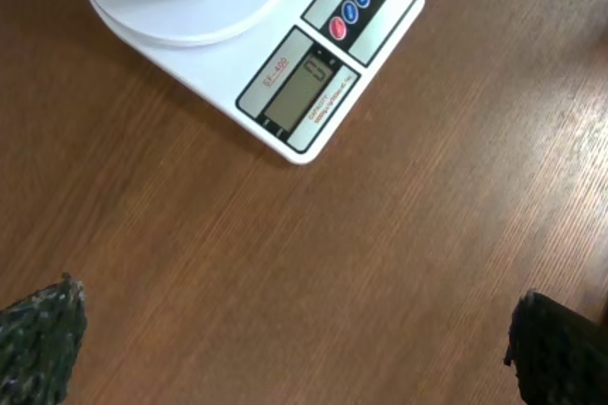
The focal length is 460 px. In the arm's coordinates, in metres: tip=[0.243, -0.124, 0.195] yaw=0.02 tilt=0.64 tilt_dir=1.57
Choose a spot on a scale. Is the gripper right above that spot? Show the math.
Scale: at (274, 37)
Going straight down, the gripper lands at: (298, 263)
Offset right in the image: about -0.018 m
Offset up in the image: about 0.144 m
Image right, in the arm's axes = (cos(yaw), sin(yaw)) = (cos(0.02), sin(0.02)) = (1.000, 0.020)
Image up, in the arm's axes = (-sin(yaw), cos(yaw)) = (-0.020, 1.000)
Move = offset right * image right + offset up * image up = -0.018 * (1.000, 0.020) + 0.144 * (-0.020, 1.000) = (-0.021, 0.144) m
Goal = tip + move = (0.243, -0.124) + (-0.021, 0.144) = (0.222, 0.020) m
Length of the move = sqrt((-0.021)^2 + 0.144^2) = 0.146 m
Lined up (within 0.02 m)? 0.146 >= 0.02, so no
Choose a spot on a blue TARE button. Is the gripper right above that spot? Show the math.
Blue TARE button: at (350, 10)
Going straight down, the gripper lands at: (298, 263)
Offset right in the image: about 0.032 m
Offset up in the image: about 0.166 m
Image right, in the arm's axes = (cos(yaw), sin(yaw)) = (cos(0.02), sin(0.02)) = (1.000, 0.020)
Image up, in the arm's axes = (-sin(yaw), cos(yaw)) = (-0.020, 1.000)
Move = offset right * image right + offset up * image up = 0.032 * (1.000, 0.020) + 0.166 * (-0.020, 1.000) = (0.029, 0.167) m
Goal = tip + move = (0.243, -0.124) + (0.029, 0.167) = (0.272, 0.043) m
Length of the move = sqrt(0.029^2 + 0.167^2) = 0.169 m
Lined up (within 0.02 m)? 0.169 >= 0.02, so no
